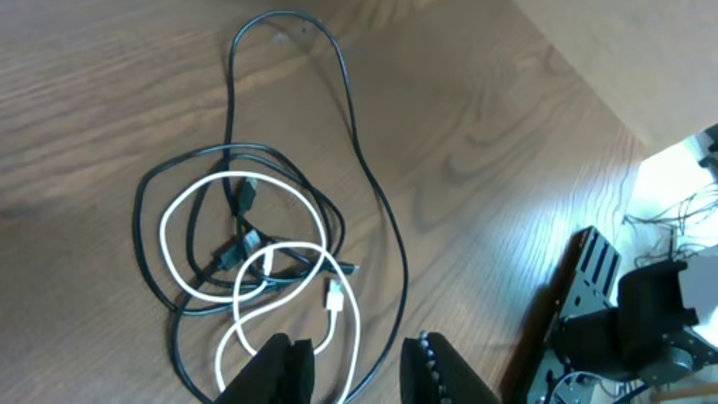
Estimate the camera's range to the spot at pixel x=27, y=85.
348 millimetres
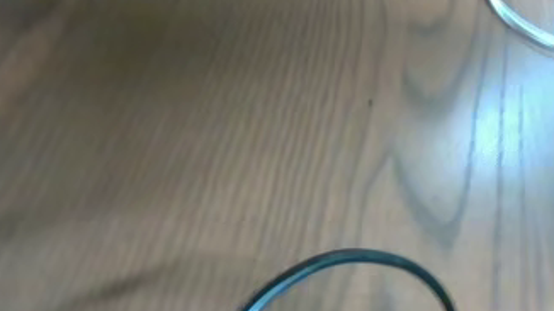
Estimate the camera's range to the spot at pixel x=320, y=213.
269 millimetres
